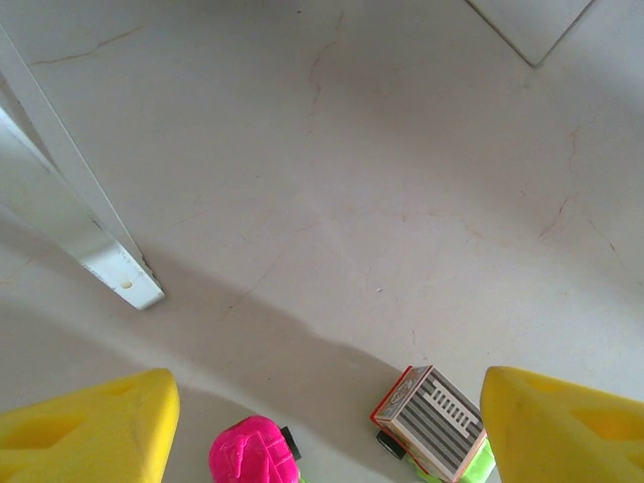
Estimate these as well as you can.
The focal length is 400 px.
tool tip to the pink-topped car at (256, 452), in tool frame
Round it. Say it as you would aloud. Left by two centimetres, down by four centimetres, forward by two centimetres.
